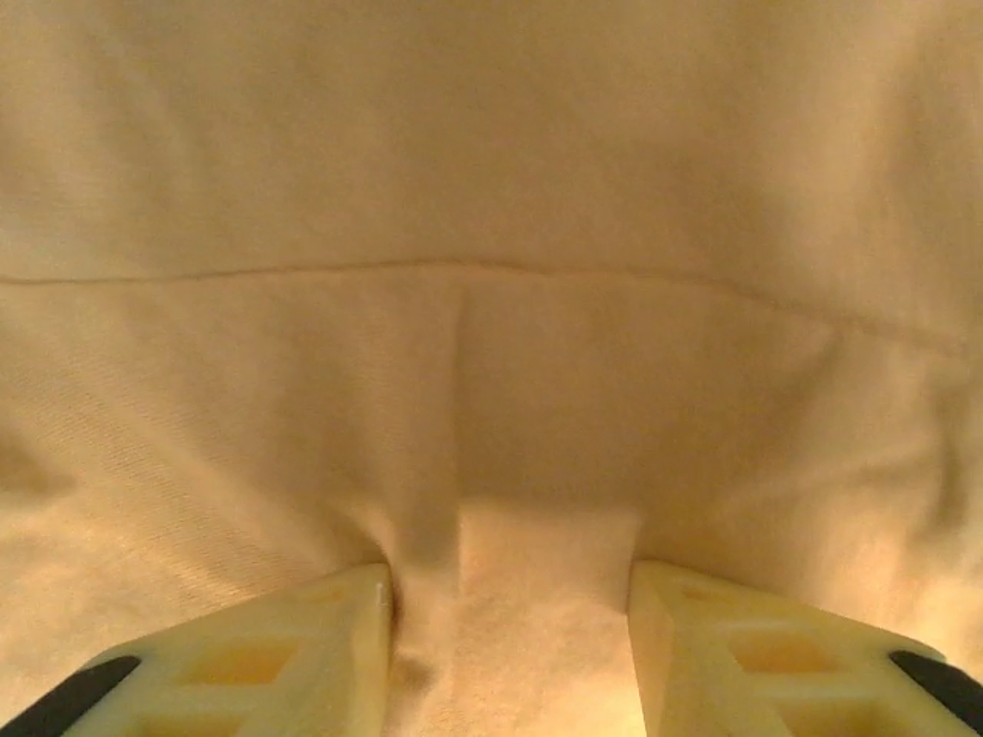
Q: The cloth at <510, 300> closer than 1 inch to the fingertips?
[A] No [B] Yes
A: [A] No
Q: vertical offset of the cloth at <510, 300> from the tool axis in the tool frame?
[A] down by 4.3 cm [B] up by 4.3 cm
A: [B] up by 4.3 cm
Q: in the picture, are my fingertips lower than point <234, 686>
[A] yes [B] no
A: [B] no
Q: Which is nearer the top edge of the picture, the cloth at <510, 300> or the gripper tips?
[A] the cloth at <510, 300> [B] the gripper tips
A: [A] the cloth at <510, 300>
